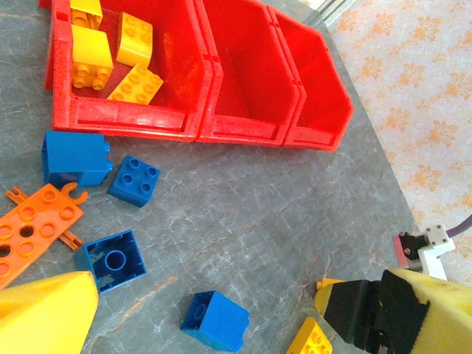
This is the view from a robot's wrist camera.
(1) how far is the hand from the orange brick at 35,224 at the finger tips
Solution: The gap is 15.9 centimetres.
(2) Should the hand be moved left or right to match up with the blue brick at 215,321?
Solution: Should be left.
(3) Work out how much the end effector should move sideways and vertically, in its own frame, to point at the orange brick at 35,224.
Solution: The gripper should go 13.0 centimetres left and 3.7 centimetres down.
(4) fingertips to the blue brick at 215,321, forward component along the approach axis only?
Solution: Roughly 8.0 centimetres.
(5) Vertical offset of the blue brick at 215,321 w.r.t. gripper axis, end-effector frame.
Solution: The blue brick at 215,321 is 12.1 centimetres down.
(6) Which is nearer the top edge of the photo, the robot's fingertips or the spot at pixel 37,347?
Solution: The robot's fingertips are closer to the top edge than the spot at pixel 37,347.
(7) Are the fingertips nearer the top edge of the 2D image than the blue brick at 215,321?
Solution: Yes.
